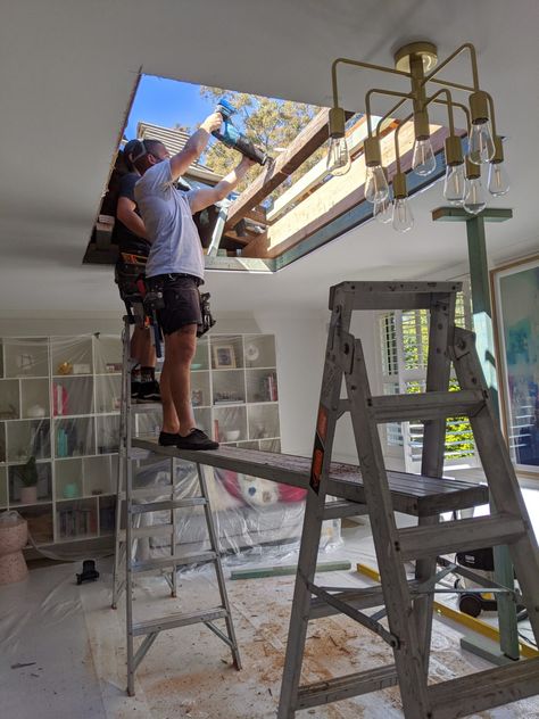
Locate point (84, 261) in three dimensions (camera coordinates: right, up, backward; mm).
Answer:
(-1185, 631, -3430)

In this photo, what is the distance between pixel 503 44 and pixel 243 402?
4.34 m

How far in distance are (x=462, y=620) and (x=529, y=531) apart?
238cm

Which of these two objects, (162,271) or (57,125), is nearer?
(57,125)

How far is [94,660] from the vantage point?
301 centimetres

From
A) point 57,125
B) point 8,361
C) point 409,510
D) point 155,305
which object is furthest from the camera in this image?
point 8,361

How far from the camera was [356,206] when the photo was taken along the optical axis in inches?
116

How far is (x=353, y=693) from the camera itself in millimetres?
1441

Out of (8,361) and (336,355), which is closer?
(336,355)

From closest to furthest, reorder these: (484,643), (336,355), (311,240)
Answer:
(336,355) → (484,643) → (311,240)

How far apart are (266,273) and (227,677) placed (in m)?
2.62

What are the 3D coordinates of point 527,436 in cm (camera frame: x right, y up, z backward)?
(175, -52, -364)

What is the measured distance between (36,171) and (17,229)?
716mm

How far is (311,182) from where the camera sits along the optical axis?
10.6ft

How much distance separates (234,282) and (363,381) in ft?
10.7

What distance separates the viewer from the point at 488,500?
1150 millimetres

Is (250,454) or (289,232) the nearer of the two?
(250,454)

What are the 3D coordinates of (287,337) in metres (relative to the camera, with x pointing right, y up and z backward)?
(0.20, 0.25, -6.08)

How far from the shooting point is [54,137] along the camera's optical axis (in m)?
1.93

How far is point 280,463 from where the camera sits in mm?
1772

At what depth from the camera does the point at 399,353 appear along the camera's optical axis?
4.71m

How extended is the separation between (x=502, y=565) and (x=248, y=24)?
2514mm

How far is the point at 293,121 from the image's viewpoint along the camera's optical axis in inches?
122
